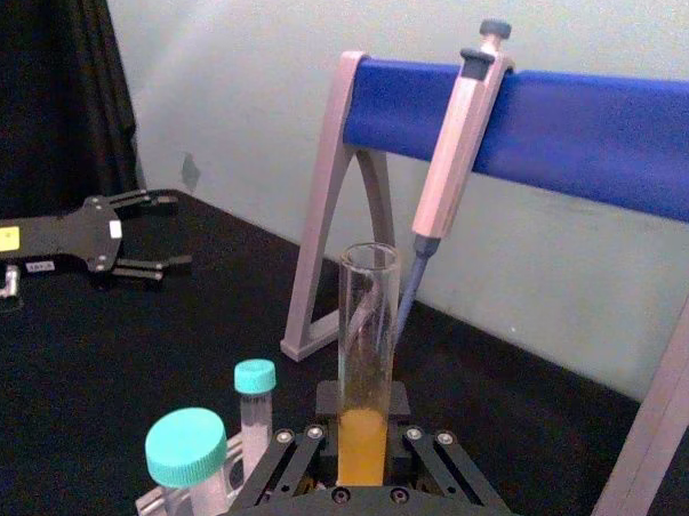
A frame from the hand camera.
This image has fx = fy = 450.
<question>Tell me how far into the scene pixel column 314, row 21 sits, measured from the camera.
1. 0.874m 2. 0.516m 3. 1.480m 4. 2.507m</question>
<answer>2.</answer>
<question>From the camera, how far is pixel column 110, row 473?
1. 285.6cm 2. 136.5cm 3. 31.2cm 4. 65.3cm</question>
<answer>3.</answer>
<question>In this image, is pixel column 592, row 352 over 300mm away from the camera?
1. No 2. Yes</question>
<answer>2.</answer>
